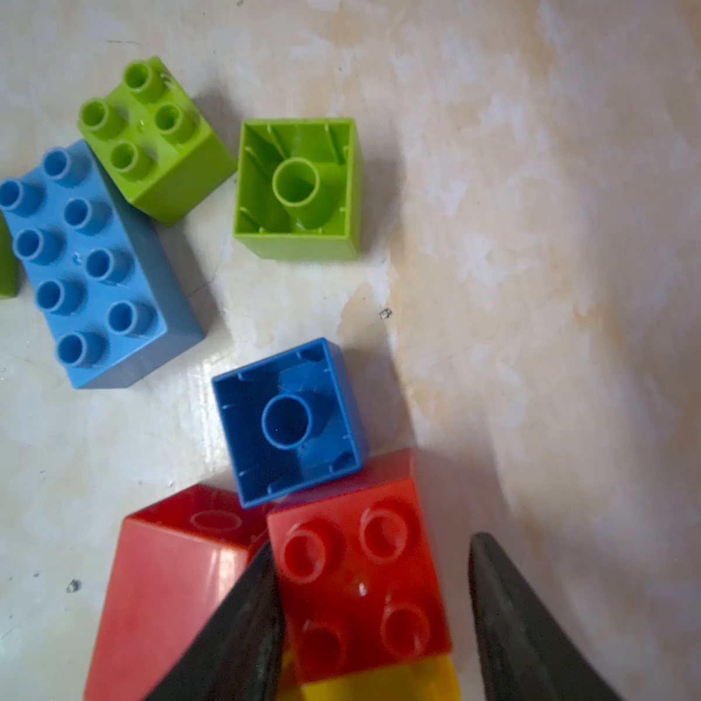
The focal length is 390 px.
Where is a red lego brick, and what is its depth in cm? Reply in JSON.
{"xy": [359, 585], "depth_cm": 7.8}
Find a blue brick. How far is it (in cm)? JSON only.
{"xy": [110, 298], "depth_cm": 11.1}
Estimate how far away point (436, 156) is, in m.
0.13
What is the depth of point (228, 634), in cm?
6.6
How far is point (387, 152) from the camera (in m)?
0.13
